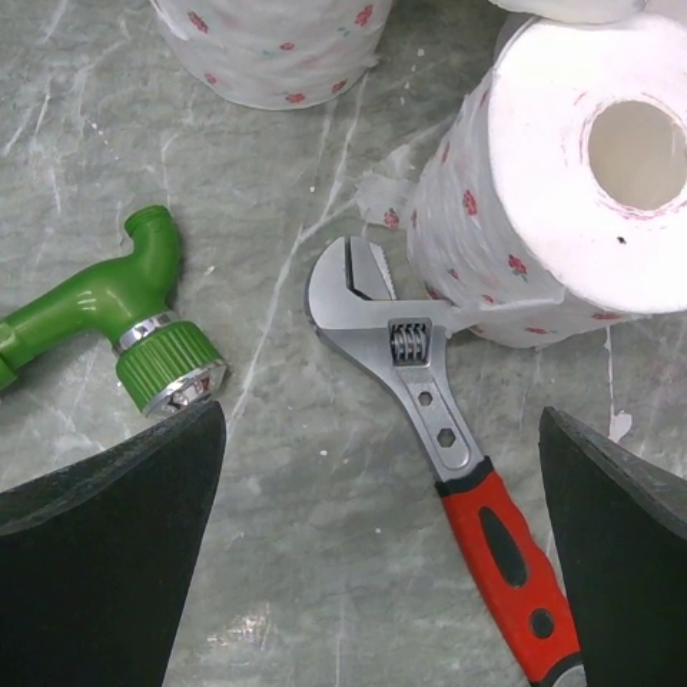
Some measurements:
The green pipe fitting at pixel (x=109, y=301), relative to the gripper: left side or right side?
left

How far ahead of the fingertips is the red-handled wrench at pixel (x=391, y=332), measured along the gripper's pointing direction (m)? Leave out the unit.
0.105

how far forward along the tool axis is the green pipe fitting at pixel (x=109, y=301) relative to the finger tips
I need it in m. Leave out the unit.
0.089

